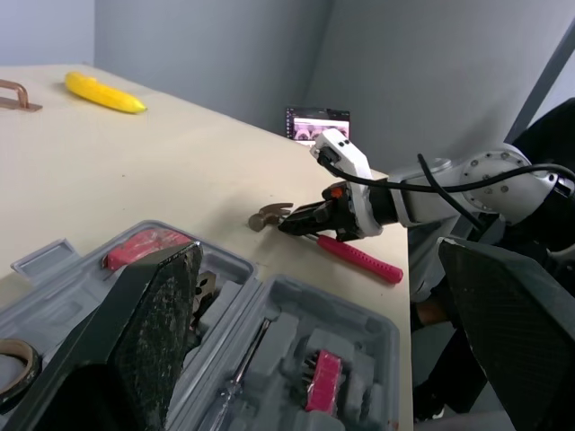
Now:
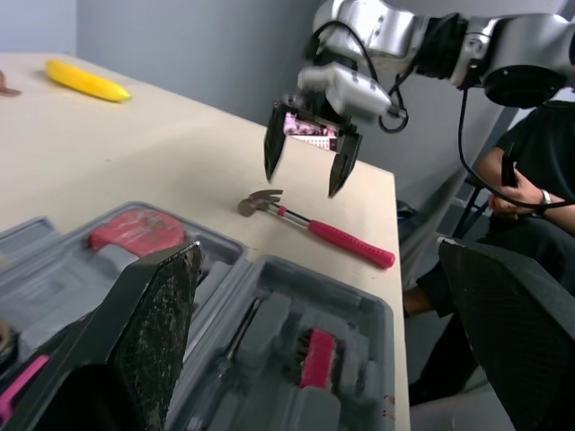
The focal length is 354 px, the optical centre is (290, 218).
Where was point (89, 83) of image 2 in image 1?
[106, 96]
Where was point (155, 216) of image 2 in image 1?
[169, 236]
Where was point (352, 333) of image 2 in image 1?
[359, 354]
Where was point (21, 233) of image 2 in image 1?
[43, 256]
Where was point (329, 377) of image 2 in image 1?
[334, 401]
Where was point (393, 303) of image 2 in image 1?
[401, 321]
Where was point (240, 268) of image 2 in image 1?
[250, 287]
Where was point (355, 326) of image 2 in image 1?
[362, 346]
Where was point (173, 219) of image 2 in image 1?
[186, 238]
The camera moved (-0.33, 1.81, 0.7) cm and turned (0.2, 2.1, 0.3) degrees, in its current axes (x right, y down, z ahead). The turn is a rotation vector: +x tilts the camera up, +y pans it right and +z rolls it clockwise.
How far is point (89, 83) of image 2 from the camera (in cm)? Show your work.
Same point in image 1: (106, 96)
Lens distortion: small
With the camera's turn undone = (106, 96) rotated by (-0.2, -2.1, -0.3) degrees = (89, 96)
Disparity in y = 96 - 83 = 13 px
Pixels from centre = 96 - 218 = -122 px
Depth = (focal length × move down - pixels from centre × move ahead) / disparity = (354 × 1.81 - (-122) × 0.7) / 13 = (640.74 - (-85.4)) / 13 = 726.14 / 13 = 55.9 cm
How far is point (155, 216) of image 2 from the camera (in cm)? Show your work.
Same point in image 1: (169, 236)
Lens distortion: small
With the camera's turn undone = (169, 236) rotated by (-0.2, -2.1, -0.3) degrees = (154, 238)
Disparity in y = 238 - 216 = 22 px
Pixels from centre = 238 - 218 = 20 px
Depth = (focal length × move down - pixels from centre × move ahead) / disparity = (354 × 1.81 - 20 × 0.7) / 22 = (640.74 - 14) / 22 = 626.74 / 22 = 28.5 cm
